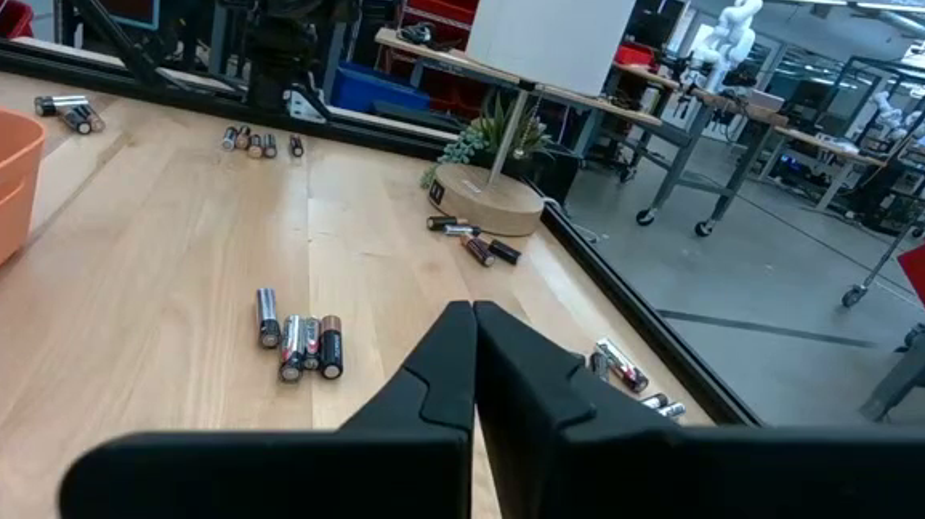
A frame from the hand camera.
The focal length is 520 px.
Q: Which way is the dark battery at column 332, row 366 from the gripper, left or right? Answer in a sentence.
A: Pretty sure it's left.
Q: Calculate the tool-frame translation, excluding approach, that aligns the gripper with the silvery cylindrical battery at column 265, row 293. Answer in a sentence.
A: It's 11.6 cm to the left and 10.6 cm down in the gripper's frame.
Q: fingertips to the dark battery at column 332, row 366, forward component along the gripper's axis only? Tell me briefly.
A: 16.7 cm ahead.
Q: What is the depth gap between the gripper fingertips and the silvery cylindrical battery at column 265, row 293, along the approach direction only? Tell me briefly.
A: 21.8 cm forward.
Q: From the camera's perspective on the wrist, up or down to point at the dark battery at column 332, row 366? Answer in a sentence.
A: Nudge it down.
